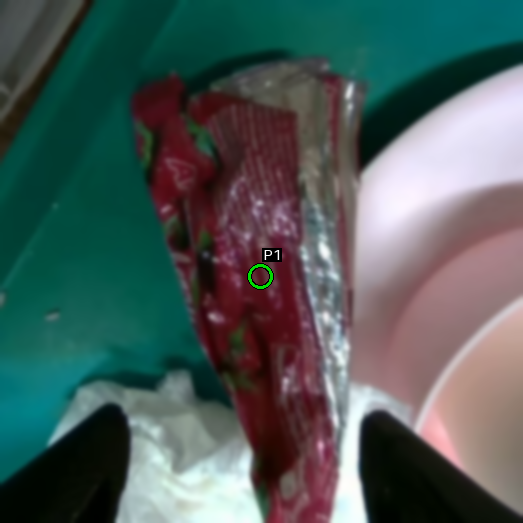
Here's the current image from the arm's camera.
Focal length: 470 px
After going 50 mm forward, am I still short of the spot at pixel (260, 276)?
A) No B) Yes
A
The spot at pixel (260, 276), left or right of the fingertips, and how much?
Right 4 mm
